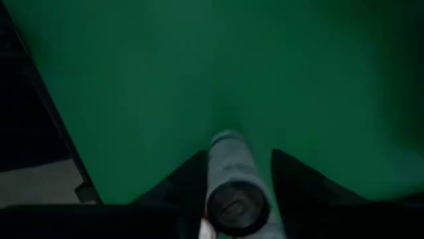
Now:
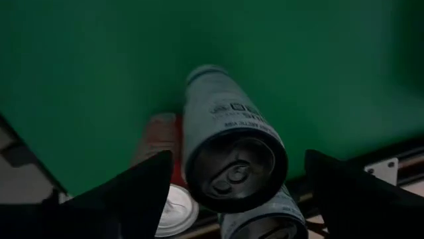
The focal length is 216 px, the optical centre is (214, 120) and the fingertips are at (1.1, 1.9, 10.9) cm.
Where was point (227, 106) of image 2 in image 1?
[233, 166]
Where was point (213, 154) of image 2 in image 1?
[224, 192]
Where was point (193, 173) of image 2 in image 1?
[211, 206]
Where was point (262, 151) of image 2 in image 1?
[254, 196]
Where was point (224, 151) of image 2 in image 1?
[231, 191]
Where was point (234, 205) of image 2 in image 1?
[239, 229]
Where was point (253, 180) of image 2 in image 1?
[249, 214]
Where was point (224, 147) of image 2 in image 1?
[231, 188]
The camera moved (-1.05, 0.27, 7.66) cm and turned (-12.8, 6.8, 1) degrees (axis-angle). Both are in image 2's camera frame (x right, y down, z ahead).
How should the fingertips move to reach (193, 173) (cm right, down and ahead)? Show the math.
In image 1: (211, 206)
Lens distortion: small, but the shift is too small to rely on once the turn is undone
Depth: about 10.7 cm
Right of the camera = (x - centre x) * depth / focal length = (193 - 214) * 10.7 / 216 = -1.0 cm
Down from the camera = (y - centre y) * depth / focal length = (173 - 120) * 10.7 / 216 = 2.6 cm
Offset = (right, down, depth) - fingertips = (-1.0, 2.6, 10.7) - (1.1, 1.9, 10.9) = (-2.1, 0.7, -0.2) cm
If I closed now, would that point be between the fingertips? maybe
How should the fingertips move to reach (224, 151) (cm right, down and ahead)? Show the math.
In image 1: (231, 191)
Lens distortion: small, but the shift is too small to rely on once the turn is undone
Depth: about 10.3 cm
Right of the camera = (x - centre x) * depth / focal length = (224 - 214) * 10.3 / 216 = 0.5 cm
Down from the camera = (y - centre y) * depth / focal length = (151 - 120) * 10.3 / 216 = 1.5 cm
Offset = (right, down, depth) - fingertips = (0.5, 1.5, 10.3) - (1.1, 1.9, 10.9) = (-0.6, -0.4, -0.6) cm
If I closed now, would that point be between the fingertips? yes
